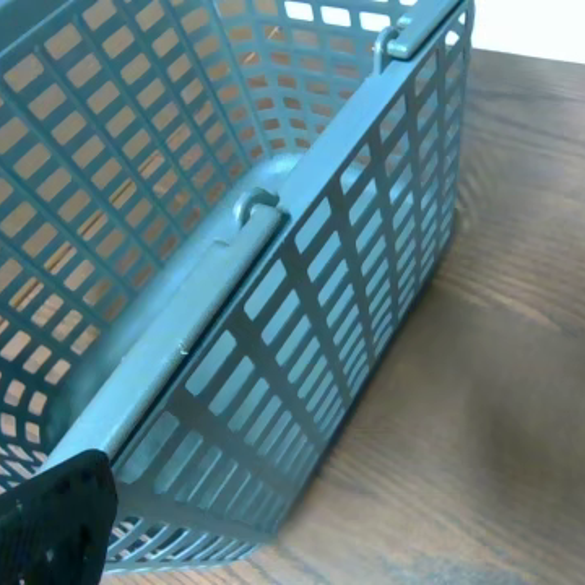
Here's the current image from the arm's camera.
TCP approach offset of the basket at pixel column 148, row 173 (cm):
38.2
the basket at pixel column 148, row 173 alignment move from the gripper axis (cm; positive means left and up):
[+18.3, -3.4]
